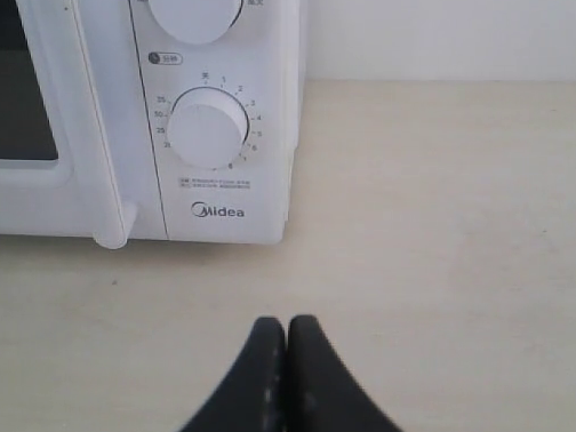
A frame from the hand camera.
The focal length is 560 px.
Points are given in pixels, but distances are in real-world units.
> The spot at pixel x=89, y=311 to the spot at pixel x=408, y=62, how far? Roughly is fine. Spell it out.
Four hundred fifty-seven millimetres
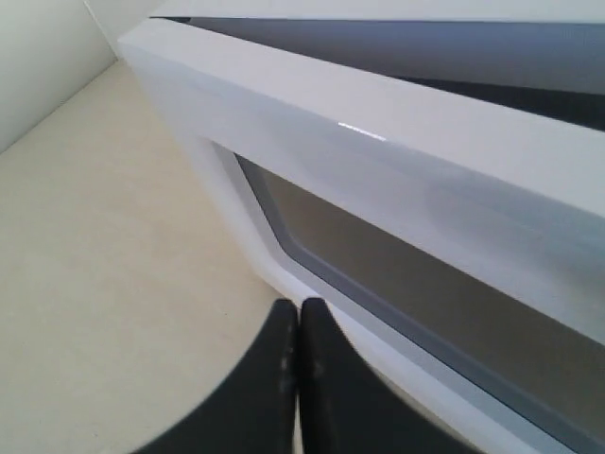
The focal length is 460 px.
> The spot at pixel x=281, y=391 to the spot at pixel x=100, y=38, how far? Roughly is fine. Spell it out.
Eight hundred eighty-one millimetres
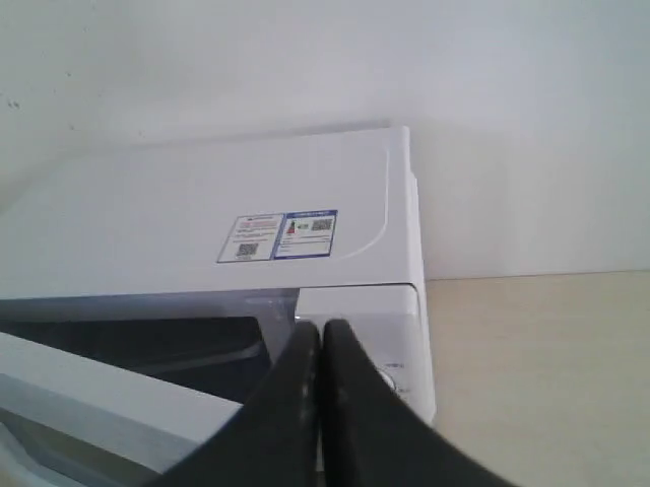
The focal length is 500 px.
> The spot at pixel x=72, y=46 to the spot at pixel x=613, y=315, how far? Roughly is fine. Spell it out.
Seven hundred twenty-six millimetres
